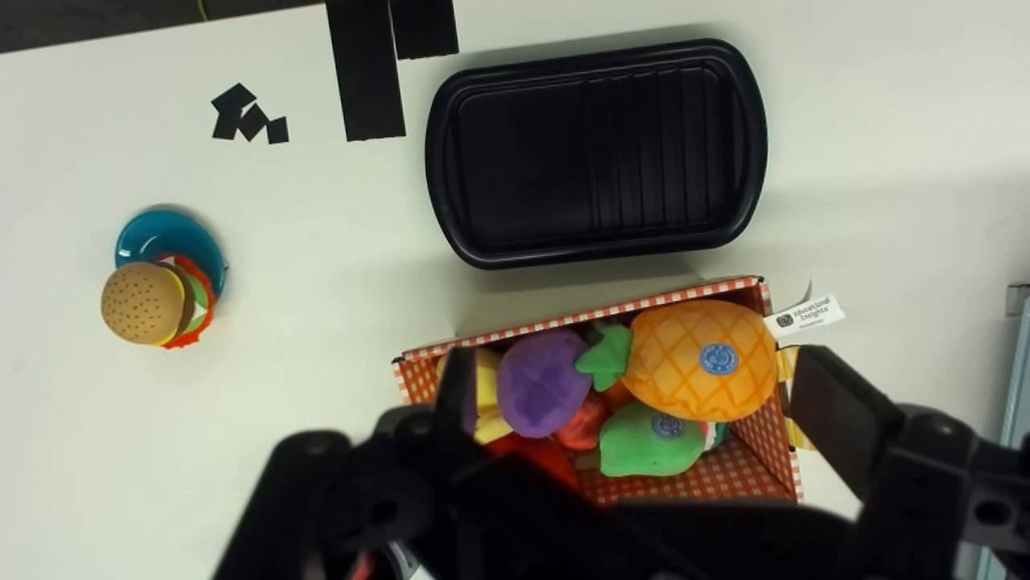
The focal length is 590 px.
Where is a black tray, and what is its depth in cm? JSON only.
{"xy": [595, 150], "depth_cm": 47.3}
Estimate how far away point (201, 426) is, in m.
0.566
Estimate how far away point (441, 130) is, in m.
0.457
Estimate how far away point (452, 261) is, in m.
0.507
